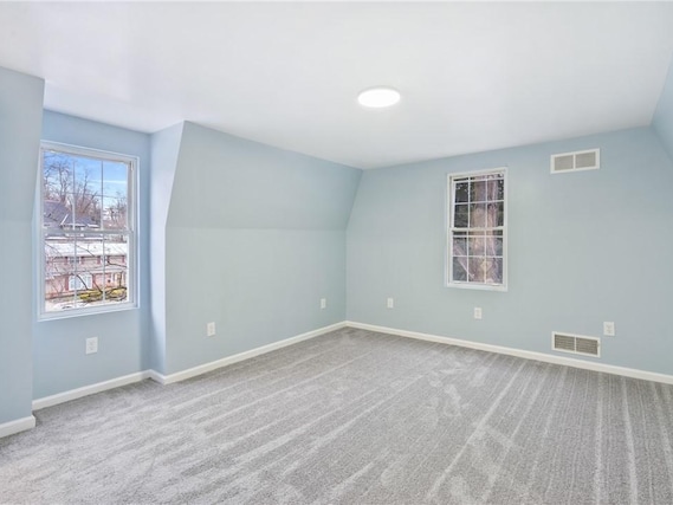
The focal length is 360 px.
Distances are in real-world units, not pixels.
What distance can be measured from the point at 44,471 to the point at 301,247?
3109mm

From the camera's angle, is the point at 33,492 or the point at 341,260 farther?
the point at 341,260

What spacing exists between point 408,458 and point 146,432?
1.71 metres

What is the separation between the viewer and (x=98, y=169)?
126 inches

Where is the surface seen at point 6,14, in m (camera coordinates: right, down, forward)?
(-1.48, -1.07, 1.70)

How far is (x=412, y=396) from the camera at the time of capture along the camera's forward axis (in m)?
2.92

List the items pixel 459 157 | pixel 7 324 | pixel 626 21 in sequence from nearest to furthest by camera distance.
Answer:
pixel 626 21
pixel 7 324
pixel 459 157

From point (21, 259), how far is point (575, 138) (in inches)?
183

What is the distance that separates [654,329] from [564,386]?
983mm

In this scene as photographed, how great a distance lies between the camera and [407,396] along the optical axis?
2.92m

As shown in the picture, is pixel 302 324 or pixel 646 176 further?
pixel 302 324

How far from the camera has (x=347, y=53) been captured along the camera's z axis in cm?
193

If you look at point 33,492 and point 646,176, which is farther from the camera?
point 646,176

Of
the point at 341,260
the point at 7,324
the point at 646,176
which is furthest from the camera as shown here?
the point at 341,260

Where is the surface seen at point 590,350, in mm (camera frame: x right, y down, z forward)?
(2472, 953, 3411)

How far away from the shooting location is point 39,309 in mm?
2861

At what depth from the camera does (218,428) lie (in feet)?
8.12

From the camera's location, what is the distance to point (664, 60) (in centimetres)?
193

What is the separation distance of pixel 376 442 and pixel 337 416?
42 centimetres

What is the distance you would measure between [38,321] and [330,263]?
3140 millimetres

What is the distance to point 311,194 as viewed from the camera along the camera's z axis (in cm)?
448

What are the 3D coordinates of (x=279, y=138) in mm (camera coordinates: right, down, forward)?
(-545, -1103, 3548)

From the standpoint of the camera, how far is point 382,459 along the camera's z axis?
2.10 metres
